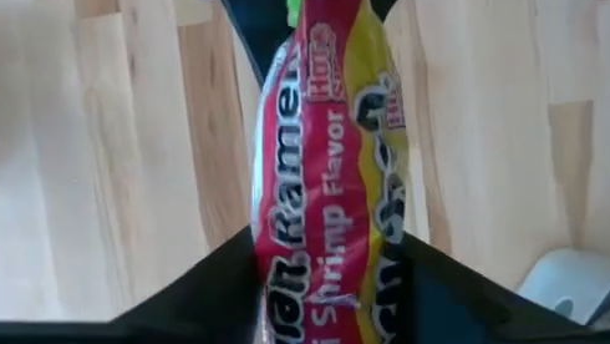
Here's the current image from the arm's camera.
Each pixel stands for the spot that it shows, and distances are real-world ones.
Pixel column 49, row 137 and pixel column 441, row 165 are 315 millimetres apart.
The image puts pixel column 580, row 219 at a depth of 302 millimetres.
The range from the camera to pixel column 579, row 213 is 302 millimetres.
